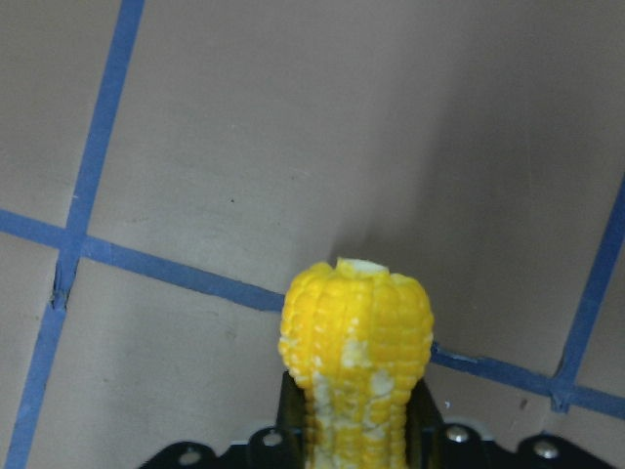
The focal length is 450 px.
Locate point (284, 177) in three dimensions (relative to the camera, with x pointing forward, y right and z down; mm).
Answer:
(207, -14, -27)

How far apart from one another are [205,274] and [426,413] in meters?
0.121

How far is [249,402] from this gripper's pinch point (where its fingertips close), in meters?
0.073

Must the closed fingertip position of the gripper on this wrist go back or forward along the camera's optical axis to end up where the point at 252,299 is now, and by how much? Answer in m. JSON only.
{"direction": "forward", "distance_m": 0.051}

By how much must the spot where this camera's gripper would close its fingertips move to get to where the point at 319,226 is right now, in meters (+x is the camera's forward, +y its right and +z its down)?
(0.048, -0.010, -0.062)

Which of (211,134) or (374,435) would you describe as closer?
(374,435)

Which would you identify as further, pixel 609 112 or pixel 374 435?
pixel 609 112

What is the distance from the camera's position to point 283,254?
0.210m

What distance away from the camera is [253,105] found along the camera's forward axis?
205mm

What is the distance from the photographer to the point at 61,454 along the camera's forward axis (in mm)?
217

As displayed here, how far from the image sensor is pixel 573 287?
0.689ft

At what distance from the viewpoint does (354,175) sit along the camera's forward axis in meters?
0.207

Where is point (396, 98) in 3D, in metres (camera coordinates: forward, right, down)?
(0.204, 0.037, -0.062)

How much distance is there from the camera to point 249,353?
21.3cm

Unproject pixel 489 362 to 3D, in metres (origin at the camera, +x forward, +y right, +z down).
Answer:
(0.213, 0.082, 0.060)

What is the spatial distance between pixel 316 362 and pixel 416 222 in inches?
3.84

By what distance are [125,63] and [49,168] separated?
5.9 cm

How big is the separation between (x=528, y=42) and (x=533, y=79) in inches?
0.65

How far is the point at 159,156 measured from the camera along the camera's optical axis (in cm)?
20.7

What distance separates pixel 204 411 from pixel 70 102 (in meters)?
0.156

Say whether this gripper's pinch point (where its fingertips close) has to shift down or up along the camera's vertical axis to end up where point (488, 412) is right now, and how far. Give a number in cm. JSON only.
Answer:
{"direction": "down", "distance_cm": 2.6}

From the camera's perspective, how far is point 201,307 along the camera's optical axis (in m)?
0.211

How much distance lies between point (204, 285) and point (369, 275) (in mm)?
96

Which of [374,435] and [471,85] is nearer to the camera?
[374,435]

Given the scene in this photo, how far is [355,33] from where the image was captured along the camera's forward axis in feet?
0.664
